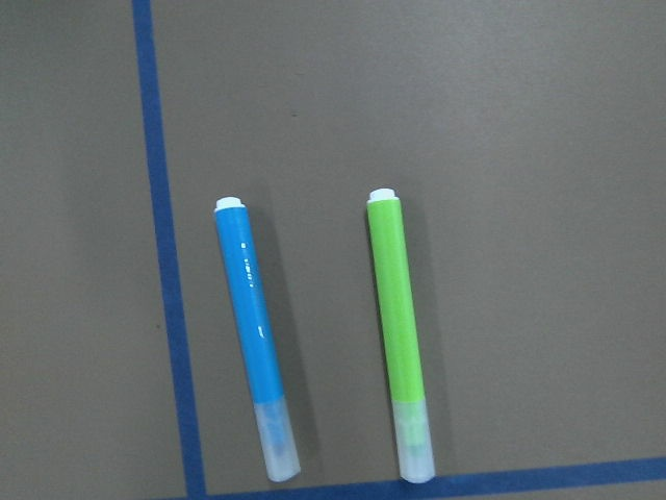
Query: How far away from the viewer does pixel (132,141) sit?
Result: 0.247 m
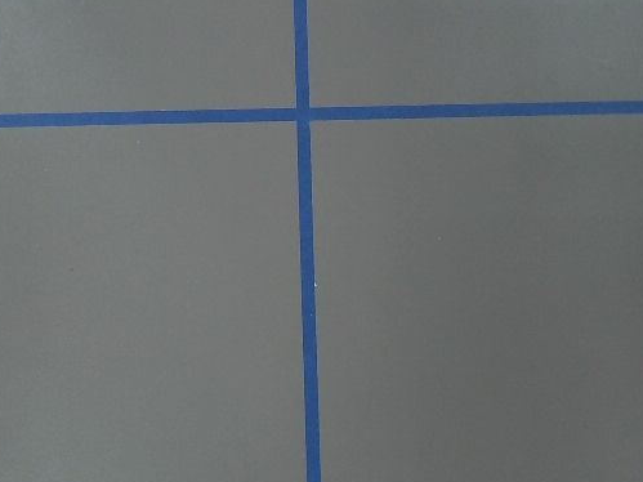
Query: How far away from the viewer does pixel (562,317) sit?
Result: 0.452 m
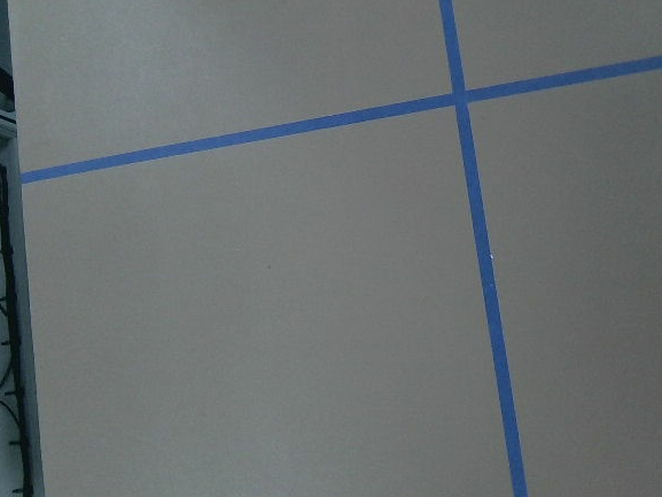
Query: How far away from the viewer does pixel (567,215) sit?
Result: 0.401 m
